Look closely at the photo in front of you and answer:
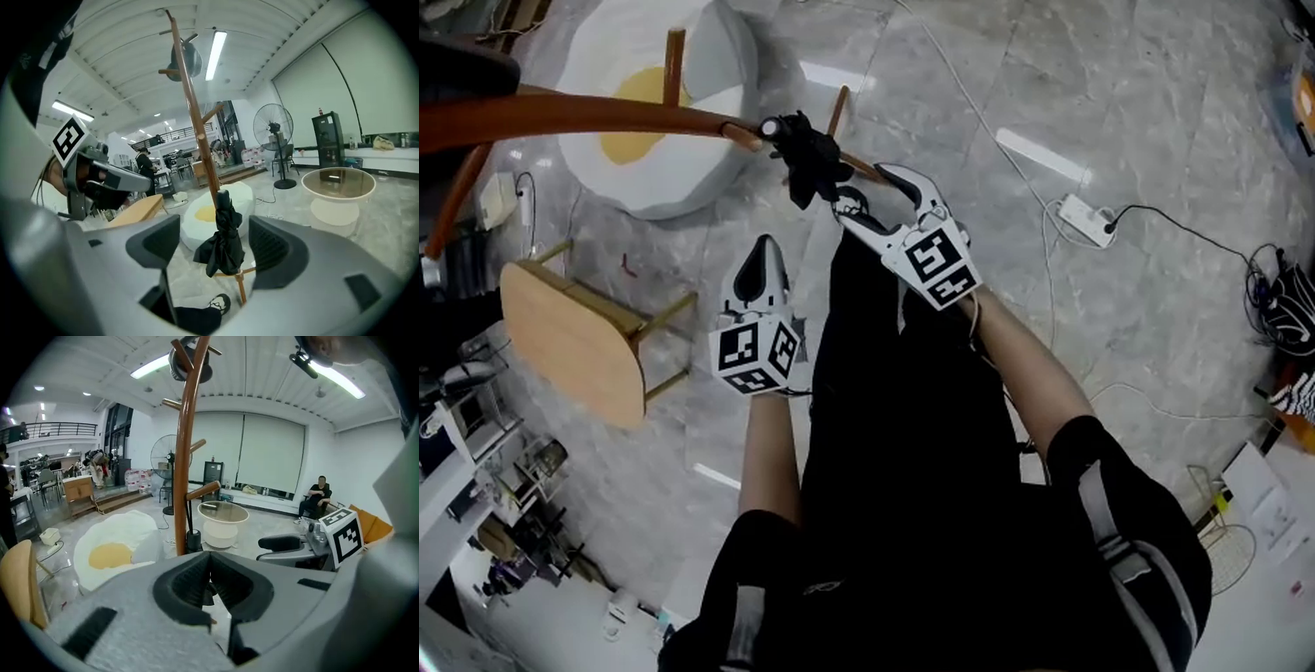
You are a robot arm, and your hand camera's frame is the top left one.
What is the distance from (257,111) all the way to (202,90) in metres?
1.969

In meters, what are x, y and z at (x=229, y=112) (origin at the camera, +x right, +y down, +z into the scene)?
(0.990, -3.307, 5.546)

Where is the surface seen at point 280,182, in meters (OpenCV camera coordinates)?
(1.240, 0.291, 1.642)

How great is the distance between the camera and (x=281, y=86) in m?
1.931

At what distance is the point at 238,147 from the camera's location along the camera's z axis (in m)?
3.682

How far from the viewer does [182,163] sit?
3567mm

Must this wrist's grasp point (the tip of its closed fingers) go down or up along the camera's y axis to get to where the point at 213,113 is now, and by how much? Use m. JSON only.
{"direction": "up", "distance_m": 0.214}

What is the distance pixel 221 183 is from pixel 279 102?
281.5cm

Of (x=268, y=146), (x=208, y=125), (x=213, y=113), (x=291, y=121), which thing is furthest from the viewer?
(x=208, y=125)

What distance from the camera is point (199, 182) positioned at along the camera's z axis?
2.993 metres

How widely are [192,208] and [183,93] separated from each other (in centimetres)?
317.7

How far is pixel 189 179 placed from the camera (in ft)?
10.558

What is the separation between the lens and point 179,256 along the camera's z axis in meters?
0.746

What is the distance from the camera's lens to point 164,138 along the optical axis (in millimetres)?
8115

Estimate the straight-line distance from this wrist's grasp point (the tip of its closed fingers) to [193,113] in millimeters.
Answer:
264

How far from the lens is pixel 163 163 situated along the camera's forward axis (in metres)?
7.965

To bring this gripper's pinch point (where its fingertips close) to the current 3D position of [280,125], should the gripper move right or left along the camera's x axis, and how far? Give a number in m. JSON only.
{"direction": "right", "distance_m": 1.087}

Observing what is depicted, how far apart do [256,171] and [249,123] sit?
2.158 m

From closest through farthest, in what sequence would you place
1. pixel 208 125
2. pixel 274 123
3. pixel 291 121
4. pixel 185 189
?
pixel 291 121, pixel 274 123, pixel 185 189, pixel 208 125

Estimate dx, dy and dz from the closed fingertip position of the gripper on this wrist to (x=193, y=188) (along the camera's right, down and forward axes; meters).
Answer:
(-0.645, 0.628, 2.954)

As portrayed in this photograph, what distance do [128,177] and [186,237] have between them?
867 millimetres

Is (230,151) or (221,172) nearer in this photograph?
(221,172)

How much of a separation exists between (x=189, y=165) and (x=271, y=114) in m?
3.105

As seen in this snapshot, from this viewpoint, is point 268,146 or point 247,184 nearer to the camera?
point 268,146

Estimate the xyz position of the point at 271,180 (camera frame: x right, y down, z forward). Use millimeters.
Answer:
(1277, 285, 2003)

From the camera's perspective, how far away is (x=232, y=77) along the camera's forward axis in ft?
7.336

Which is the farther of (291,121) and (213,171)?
(291,121)
